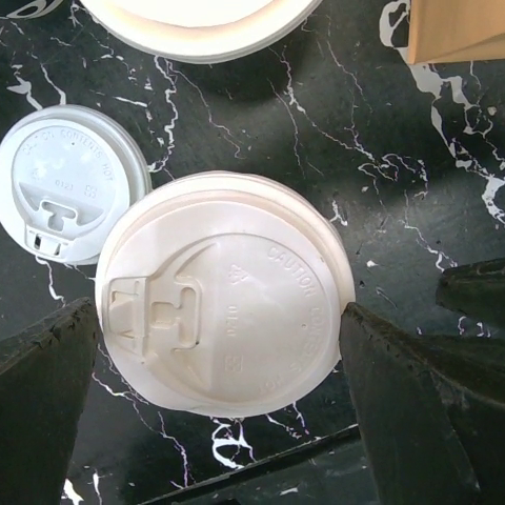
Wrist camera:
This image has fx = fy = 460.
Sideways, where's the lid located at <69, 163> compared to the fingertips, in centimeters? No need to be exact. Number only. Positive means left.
8
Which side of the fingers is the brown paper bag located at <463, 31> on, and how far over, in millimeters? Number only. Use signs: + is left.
-84
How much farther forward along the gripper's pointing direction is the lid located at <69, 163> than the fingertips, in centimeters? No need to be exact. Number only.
11
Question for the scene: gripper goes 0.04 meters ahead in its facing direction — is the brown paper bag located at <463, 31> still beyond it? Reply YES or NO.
YES
